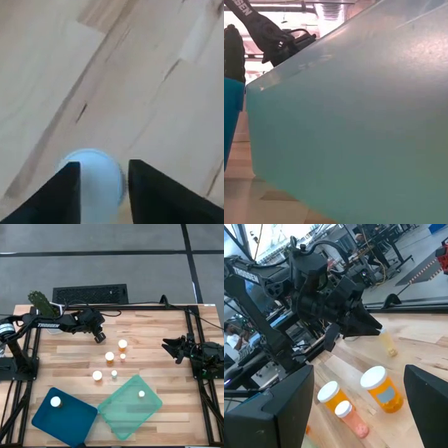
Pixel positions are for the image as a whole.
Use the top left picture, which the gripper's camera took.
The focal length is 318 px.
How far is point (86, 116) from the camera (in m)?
0.184
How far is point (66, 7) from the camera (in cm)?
20.6
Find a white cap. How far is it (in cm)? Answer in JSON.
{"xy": [94, 188], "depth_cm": 10.8}
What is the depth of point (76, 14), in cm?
20.4
